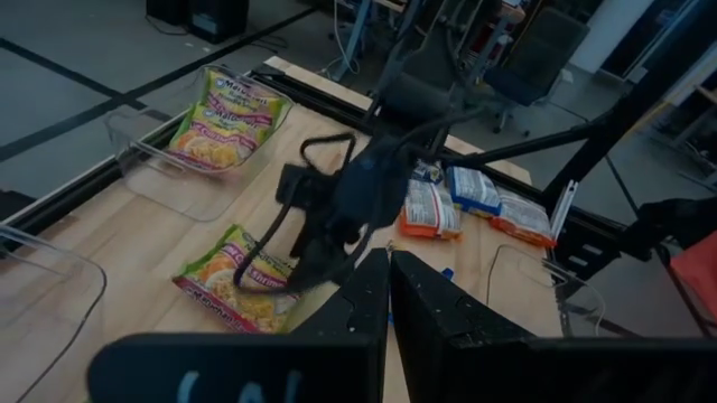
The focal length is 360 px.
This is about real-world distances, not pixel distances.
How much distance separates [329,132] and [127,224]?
1.459ft

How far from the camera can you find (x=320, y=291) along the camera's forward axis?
49.4 cm

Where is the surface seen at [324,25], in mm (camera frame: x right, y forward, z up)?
(-400, 3938, 1965)

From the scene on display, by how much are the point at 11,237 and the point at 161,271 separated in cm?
15.7

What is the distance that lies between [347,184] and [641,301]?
2769 mm

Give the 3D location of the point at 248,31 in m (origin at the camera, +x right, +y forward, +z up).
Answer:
(-1.014, 3.237, 1.557)

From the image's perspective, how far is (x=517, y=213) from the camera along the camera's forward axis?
0.755m

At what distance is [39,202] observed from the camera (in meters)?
0.434

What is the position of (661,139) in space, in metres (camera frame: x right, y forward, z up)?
(4.220, 5.030, 0.923)

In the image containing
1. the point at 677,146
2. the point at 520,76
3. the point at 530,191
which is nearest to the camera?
the point at 530,191

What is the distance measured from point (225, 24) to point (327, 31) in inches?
48.03

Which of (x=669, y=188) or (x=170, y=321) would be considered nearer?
(x=170, y=321)

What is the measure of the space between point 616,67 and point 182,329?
234.88 inches

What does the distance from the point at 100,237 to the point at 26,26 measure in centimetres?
272.5

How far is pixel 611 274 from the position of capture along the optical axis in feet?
7.942

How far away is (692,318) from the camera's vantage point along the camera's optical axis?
7.743 ft

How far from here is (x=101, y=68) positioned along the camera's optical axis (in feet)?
7.104

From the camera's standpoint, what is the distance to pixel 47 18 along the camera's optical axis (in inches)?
92.24

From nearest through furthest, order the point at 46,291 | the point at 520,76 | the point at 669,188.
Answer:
1. the point at 46,291
2. the point at 520,76
3. the point at 669,188

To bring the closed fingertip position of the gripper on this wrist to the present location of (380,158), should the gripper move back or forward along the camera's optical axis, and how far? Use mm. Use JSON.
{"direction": "forward", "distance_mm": 198}

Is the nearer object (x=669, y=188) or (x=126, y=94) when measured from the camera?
(x=126, y=94)

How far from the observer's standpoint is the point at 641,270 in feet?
8.519

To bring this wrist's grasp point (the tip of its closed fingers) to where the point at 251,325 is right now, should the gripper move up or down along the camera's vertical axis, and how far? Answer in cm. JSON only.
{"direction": "down", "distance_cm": 11.9}

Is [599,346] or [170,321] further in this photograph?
[170,321]

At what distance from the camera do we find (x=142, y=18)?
2780 millimetres

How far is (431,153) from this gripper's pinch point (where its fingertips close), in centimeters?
26.0

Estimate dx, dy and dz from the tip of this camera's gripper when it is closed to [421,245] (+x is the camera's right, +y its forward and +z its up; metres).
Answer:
(0.096, 0.525, -0.052)
